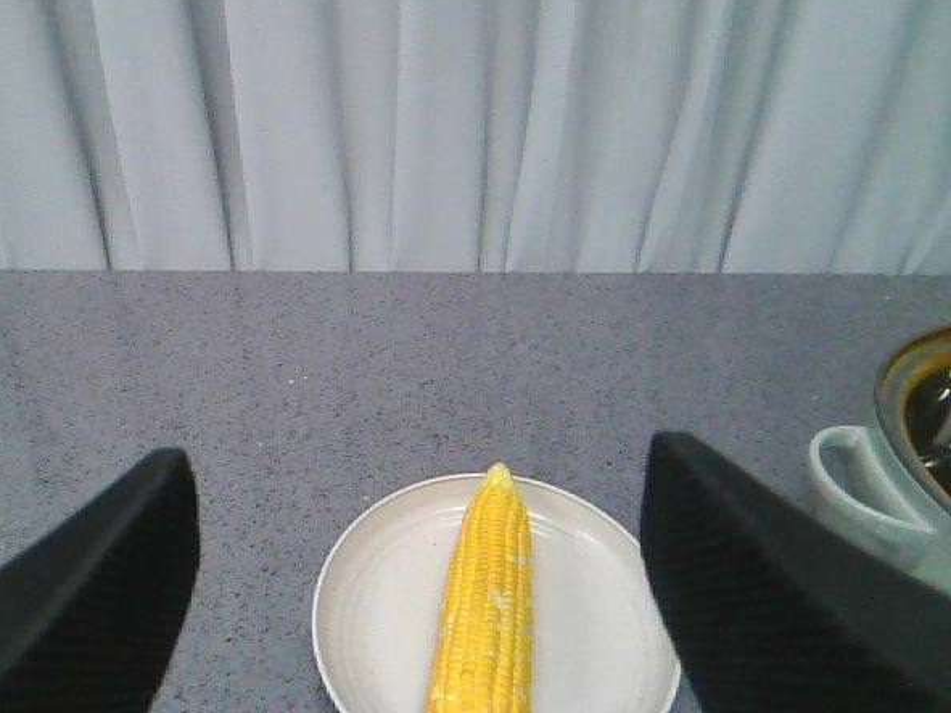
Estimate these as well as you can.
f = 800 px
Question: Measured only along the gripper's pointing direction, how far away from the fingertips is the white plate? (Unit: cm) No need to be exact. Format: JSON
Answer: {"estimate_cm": 23}

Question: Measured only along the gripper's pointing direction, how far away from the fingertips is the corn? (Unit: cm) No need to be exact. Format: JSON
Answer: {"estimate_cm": 19}

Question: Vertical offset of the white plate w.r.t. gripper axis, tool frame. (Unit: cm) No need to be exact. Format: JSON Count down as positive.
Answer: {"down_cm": 26}

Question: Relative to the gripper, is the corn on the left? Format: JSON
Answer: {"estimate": false}

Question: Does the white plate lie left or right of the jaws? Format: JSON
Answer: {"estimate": "right"}

